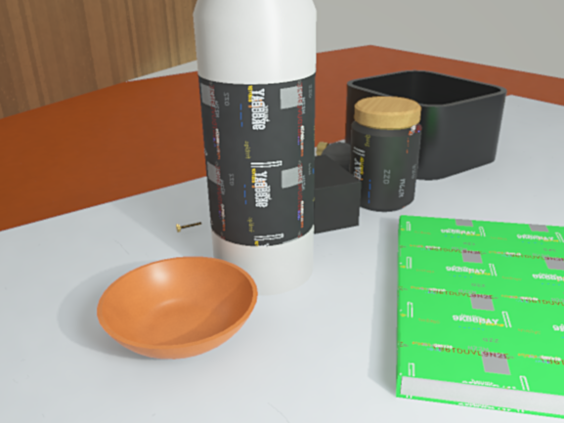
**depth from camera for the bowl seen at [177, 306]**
369 mm.

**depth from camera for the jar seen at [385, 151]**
471 mm.

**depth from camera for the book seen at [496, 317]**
333 mm.

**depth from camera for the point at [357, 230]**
473 mm.

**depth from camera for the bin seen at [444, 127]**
545 mm.

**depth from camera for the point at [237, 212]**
360 mm.

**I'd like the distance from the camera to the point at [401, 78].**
682 mm.

